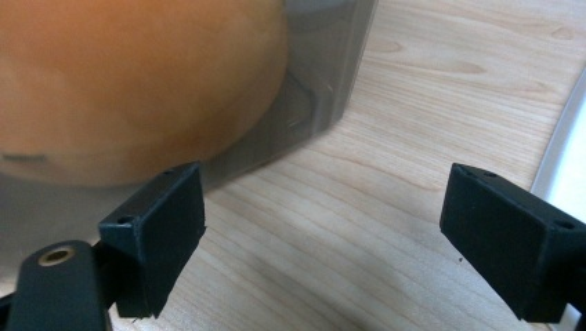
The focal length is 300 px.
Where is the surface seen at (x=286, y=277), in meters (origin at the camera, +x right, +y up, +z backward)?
(-0.002, -0.045, -0.120)

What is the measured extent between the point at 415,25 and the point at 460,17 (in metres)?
0.035

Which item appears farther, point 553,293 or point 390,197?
point 390,197

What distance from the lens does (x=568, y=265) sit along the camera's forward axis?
2.36 inches

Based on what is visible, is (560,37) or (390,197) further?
(560,37)

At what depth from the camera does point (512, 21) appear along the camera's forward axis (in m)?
0.206

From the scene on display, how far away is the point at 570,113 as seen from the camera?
0.159 m

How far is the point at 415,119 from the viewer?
162 millimetres

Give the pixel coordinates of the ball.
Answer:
[130,76]

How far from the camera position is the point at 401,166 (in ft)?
0.480

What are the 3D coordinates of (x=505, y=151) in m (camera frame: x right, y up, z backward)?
(0.106, 0.007, -0.148)

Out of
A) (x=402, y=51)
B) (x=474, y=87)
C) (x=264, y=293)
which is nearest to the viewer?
(x=264, y=293)

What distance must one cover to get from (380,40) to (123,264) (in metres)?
0.197

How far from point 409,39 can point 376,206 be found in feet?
0.419

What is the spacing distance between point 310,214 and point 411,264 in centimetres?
4.6

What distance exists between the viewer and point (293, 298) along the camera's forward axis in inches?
4.56

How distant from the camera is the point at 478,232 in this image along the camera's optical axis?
0.076 meters

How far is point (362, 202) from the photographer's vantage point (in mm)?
137
